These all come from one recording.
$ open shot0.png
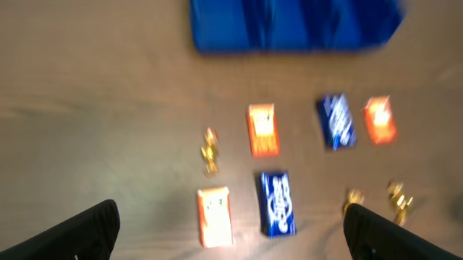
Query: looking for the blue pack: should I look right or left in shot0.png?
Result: Right.
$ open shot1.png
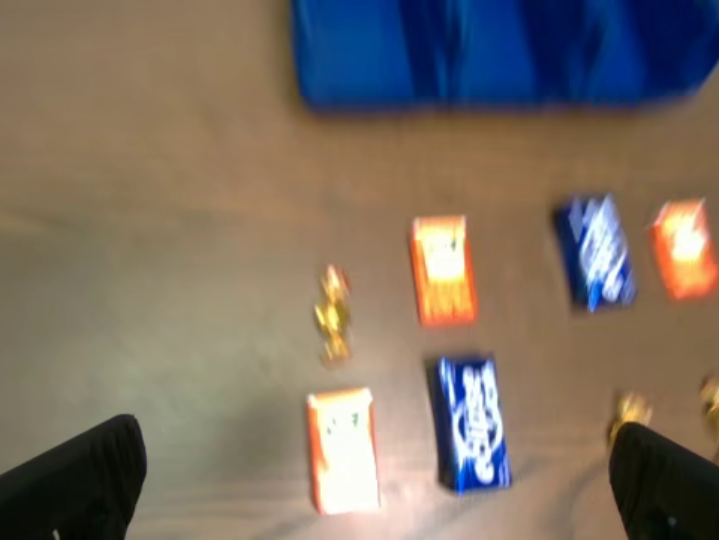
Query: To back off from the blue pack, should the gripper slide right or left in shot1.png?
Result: Left.
